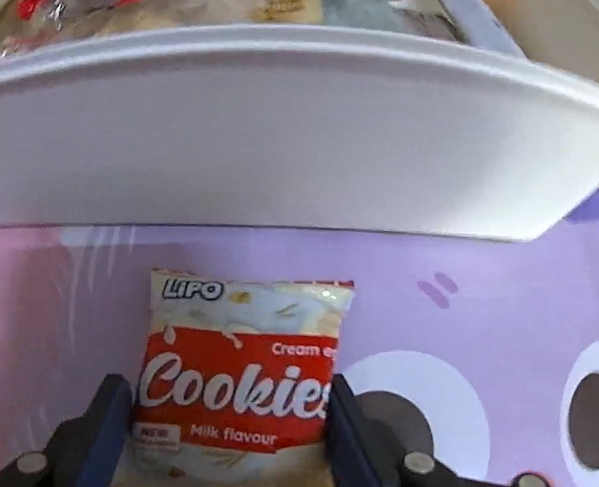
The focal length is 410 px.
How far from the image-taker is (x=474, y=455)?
0.117 meters

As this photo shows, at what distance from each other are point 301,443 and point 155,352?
0.050 m

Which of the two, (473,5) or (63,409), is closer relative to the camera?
(63,409)

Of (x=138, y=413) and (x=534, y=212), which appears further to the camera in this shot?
(x=534, y=212)

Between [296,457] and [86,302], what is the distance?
0.093 meters

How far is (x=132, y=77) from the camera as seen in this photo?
0.080m

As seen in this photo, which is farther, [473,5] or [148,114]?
[473,5]

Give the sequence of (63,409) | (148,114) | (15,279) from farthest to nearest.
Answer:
(15,279), (63,409), (148,114)

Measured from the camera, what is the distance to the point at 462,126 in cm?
9.6

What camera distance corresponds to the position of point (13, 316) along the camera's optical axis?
0.422 ft

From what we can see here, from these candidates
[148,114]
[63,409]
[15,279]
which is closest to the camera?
[148,114]

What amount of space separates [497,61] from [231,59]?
0.057 metres

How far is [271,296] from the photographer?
0.399 feet

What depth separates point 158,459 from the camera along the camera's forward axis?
0.099m

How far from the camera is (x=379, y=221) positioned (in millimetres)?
145

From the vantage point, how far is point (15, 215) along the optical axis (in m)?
0.138

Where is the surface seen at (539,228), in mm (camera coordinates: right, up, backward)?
(98, 8, -145)

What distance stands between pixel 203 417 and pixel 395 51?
102 millimetres

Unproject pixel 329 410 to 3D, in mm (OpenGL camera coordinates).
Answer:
(9, -45, -106)

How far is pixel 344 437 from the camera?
0.093m

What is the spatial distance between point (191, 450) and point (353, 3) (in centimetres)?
15.8

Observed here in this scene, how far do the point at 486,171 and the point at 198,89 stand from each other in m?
0.084

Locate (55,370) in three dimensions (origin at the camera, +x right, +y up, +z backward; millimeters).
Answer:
(-85, -45, -121)
